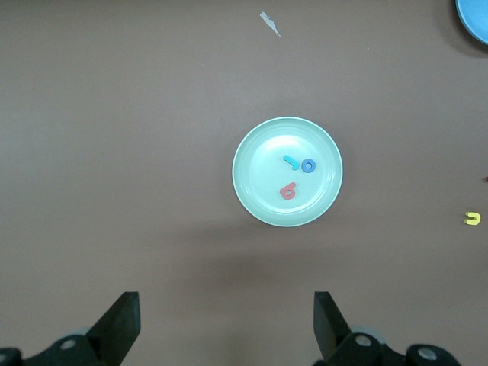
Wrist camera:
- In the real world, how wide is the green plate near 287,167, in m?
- About 0.196 m across.
